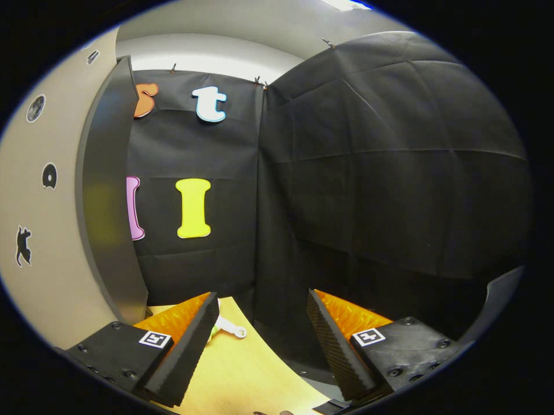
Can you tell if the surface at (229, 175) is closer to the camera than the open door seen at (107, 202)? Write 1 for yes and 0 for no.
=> 0
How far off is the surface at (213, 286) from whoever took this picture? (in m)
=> roughly 0.839 meters
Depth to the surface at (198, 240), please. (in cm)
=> roughly 78.2 centimeters
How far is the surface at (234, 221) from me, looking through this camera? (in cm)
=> roughly 88.2 centimeters
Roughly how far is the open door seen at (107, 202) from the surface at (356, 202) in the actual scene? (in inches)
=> roughly 26.7 inches
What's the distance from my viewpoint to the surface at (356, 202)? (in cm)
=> roughly 53.1 centimeters
